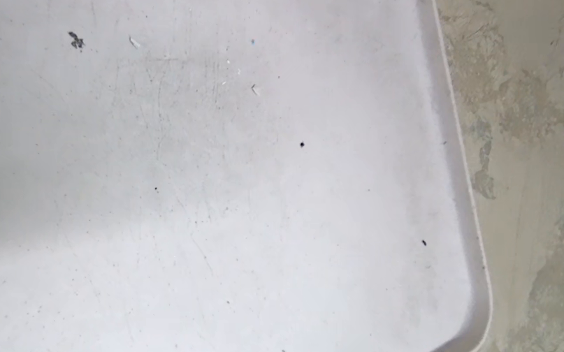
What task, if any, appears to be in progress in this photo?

No task is clearly visible.

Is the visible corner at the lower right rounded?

Yes, it is rounded.

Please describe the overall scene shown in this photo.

A pale, shallow object with a raised rim and a rounded corner fills most of the view. Its surface is scuffed and dotted with small dark specks and a few light fragments. A mottled, greenish-beige surface is visible along the right side.

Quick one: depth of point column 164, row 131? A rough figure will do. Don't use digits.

Twenty-three centimetres

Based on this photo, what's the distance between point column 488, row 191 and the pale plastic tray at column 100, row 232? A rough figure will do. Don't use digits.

Thirty-one centimetres

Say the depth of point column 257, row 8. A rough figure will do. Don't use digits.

Twenty-eight centimetres

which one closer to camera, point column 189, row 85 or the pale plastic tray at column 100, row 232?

The pale plastic tray at column 100, row 232

